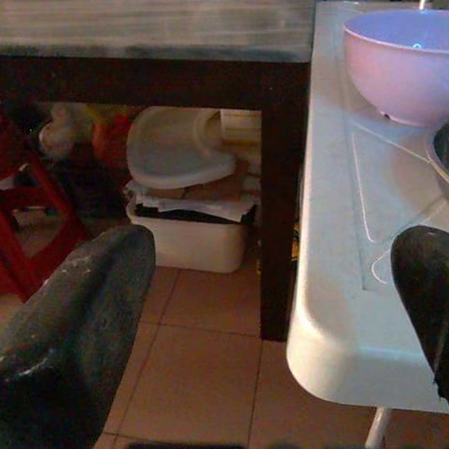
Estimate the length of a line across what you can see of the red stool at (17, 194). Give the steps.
Physical span ≈ 40.3 cm
Opposite edges: (17, 132), (17, 293)
Apparent span = 293 - 132 = 161 px
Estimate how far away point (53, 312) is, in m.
0.061
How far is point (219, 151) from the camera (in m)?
0.975
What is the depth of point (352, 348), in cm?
14.7
